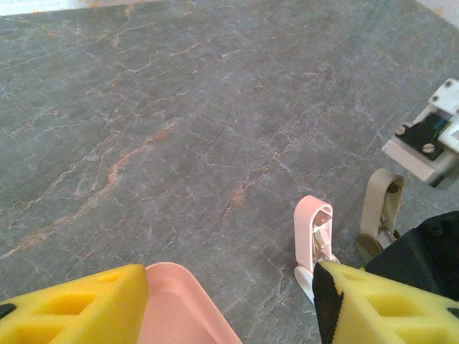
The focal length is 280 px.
required lateral move for the pink tray at (182, 315)	Left.
lens-to-pink tray at (182, 315) distance	19.7 cm.
